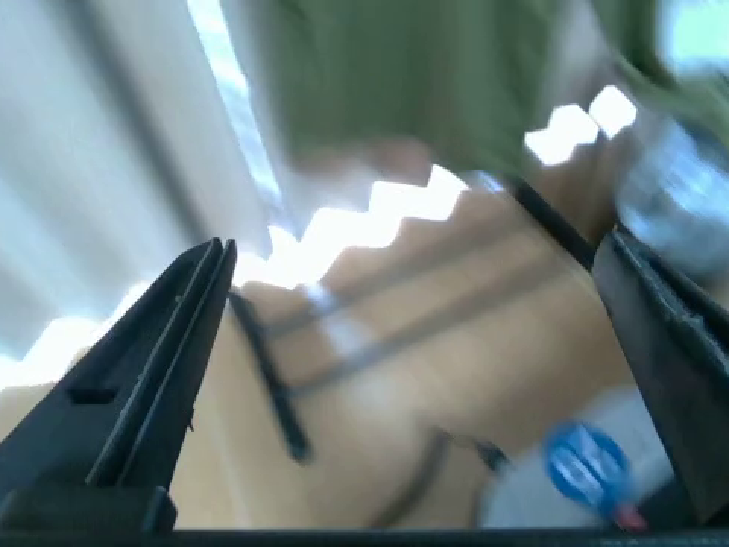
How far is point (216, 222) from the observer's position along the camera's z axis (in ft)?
3.273

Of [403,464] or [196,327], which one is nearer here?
[196,327]

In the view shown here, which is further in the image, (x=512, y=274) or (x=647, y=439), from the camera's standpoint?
(x=512, y=274)

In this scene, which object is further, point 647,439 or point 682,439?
point 647,439

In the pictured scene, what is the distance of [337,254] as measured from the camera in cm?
120.3

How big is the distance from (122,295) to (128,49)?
1.800 feet

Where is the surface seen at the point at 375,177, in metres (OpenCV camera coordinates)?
(0.021, -0.212, 1.088)

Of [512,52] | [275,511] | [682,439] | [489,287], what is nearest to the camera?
[682,439]

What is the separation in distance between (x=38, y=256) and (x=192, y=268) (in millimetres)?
916

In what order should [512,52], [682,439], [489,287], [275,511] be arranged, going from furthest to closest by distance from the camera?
[489,287] → [275,511] → [512,52] → [682,439]

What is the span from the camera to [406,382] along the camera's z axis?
100.5 centimetres

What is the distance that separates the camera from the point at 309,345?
107.7 cm

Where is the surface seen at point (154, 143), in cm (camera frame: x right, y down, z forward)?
(-35.7, -21.9, 83.5)

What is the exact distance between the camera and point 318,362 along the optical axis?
1052 mm

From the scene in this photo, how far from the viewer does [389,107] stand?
0.748 meters

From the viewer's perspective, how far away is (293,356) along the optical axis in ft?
3.508

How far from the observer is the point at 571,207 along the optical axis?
1246mm

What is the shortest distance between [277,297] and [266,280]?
1.91 inches

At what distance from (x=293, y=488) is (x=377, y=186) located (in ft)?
2.115

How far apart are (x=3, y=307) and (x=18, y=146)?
398 mm

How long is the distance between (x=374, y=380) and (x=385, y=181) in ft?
1.437

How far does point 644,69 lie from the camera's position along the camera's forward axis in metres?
0.550

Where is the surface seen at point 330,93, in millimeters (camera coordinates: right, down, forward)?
(-52, -261, 718)
